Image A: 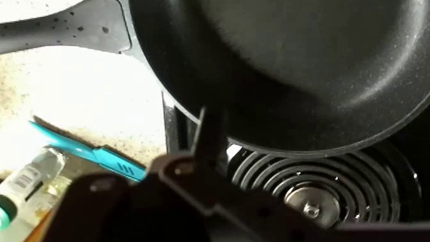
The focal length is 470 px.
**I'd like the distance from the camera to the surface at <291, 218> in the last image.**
Approximately 91 millimetres.

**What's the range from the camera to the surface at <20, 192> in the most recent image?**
About 594 millimetres from the camera.

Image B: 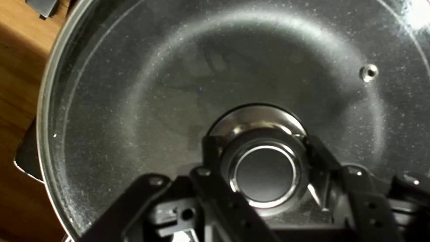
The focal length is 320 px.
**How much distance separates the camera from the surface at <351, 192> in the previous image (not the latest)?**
Maybe 498 millimetres.

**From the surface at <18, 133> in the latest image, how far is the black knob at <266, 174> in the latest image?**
~1220 millimetres

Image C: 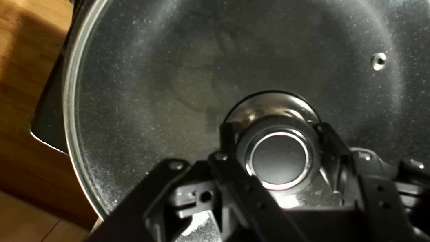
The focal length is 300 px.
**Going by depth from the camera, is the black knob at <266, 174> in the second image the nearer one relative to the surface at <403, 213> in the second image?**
no

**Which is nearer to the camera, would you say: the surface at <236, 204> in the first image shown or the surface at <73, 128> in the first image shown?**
The closer one is the surface at <236, 204> in the first image shown.

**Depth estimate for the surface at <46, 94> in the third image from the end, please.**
Looks like 613 millimetres.

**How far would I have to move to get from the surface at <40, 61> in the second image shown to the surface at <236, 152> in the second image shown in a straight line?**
1123 millimetres or so.

